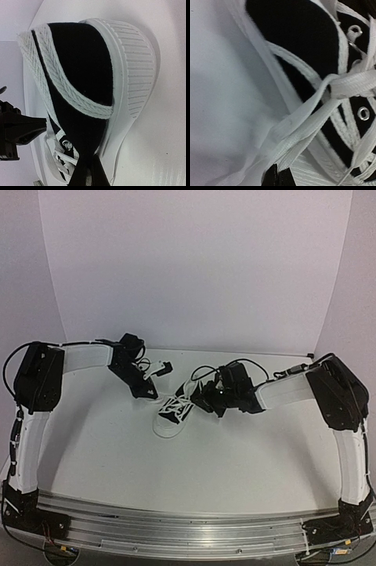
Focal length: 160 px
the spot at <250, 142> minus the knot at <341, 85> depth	34 millimetres
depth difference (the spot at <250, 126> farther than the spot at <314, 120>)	30 millimetres
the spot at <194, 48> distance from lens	119 millimetres
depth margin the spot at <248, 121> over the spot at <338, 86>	35 millimetres
